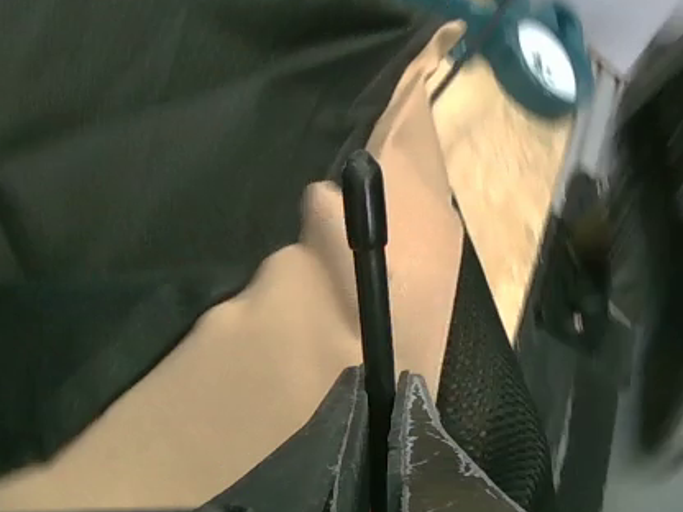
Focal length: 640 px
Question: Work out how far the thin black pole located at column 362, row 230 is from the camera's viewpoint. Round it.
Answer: 11cm.

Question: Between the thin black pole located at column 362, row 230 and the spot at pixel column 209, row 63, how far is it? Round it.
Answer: 34cm.

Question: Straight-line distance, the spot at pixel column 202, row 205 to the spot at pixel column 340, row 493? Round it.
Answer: 31cm.

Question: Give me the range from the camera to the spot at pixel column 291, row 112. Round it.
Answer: 43cm.

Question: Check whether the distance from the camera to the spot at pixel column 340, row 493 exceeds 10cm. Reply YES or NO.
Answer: NO.

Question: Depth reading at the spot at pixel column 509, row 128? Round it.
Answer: 60cm.

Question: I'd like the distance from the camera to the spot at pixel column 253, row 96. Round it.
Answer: 43cm.

